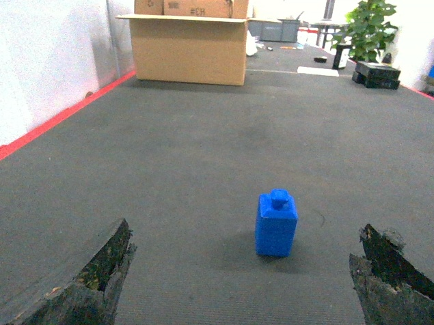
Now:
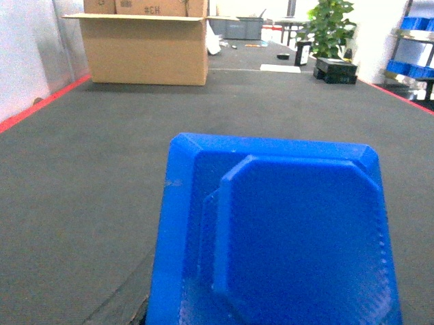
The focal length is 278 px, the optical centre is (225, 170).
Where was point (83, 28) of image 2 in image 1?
[132, 28]
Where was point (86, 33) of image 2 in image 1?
[135, 32]
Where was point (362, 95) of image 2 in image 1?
[405, 101]
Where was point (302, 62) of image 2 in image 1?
[340, 65]
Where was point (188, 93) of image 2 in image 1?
[228, 92]
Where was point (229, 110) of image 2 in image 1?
[269, 110]
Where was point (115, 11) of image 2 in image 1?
[163, 13]
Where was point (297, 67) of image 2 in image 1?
[335, 70]
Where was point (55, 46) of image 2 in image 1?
[105, 44]
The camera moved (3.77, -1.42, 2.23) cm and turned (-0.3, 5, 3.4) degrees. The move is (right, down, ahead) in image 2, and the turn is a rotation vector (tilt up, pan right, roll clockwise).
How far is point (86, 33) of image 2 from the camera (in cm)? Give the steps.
Same point in image 1: (135, 32)
Lens distortion: small
Corrected for the turn = (135, 32) rotated by (0.3, -5, -3.4) degrees = (99, 32)
Parallax in x = 99 - 86 = 13 px
Pixels from centre = 99 - 225 = -126 px
Depth = (focal length × move right - pixels from centre × move ahead) / parallax = (278 × 3.77 - (-126) × 2.23) / 13 = (1048.06 - (-280.98)) / 13 = 1329.04 / 13 = 102.2 cm
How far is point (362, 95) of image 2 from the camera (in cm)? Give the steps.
Same point in image 1: (405, 101)
Lens distortion: small
Corrected for the turn = (405, 101) rotated by (0.3, -5, -3.4) degrees = (368, 94)
Parallax in x = 368 - 362 = 6 px, too small to triangulate
Depth by eye ≈ 111.6 cm
